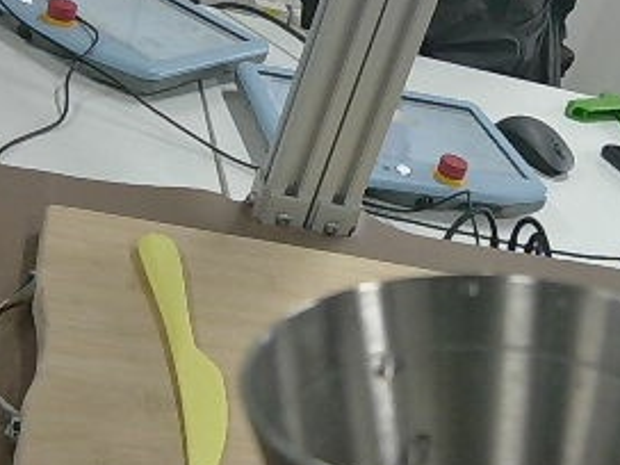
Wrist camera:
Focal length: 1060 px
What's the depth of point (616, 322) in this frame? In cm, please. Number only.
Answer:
24.2
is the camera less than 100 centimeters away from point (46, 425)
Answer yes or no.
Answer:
yes
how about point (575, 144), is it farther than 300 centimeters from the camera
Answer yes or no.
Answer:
no
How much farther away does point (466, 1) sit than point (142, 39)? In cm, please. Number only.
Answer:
42.4
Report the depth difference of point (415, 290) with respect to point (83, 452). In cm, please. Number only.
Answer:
-18.7
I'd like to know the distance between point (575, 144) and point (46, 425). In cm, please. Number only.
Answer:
99.1
